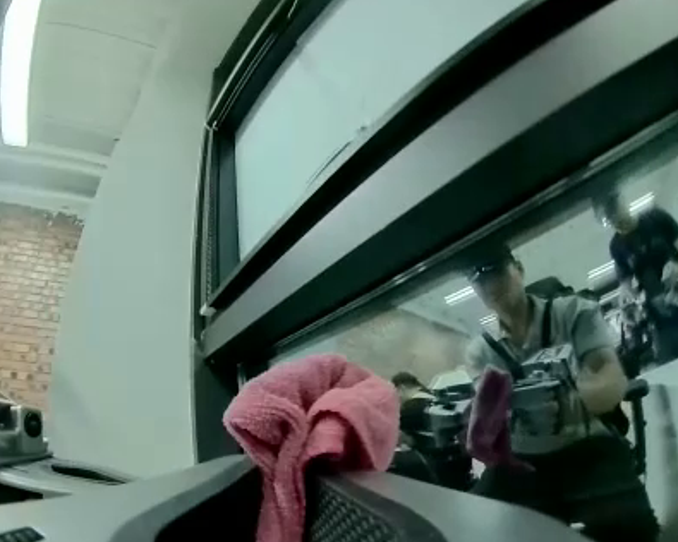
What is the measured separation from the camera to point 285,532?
0.221 ft

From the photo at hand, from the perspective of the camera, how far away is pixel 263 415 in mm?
76

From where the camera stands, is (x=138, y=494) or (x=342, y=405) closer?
(x=138, y=494)

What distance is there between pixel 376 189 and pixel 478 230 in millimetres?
105

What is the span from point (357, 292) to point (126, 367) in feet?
1.465

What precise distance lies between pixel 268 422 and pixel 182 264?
1.935 ft

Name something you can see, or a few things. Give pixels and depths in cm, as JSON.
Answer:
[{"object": "cloth", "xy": [301, 445], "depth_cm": 7.5}]

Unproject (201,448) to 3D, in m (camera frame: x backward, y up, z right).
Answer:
(-0.359, -0.323, -0.248)

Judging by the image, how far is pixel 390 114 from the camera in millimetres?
237

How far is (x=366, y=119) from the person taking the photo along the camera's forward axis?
382 millimetres

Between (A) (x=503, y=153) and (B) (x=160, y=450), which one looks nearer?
(A) (x=503, y=153)

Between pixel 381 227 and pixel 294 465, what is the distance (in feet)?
0.646

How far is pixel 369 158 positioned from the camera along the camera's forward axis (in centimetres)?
26.3

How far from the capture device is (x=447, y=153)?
0.658 ft

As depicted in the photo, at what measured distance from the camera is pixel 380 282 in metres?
0.309

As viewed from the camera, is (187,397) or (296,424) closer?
(296,424)

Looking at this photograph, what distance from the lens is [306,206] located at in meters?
0.305

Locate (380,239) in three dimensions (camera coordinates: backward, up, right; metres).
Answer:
(-0.244, 0.029, 0.038)
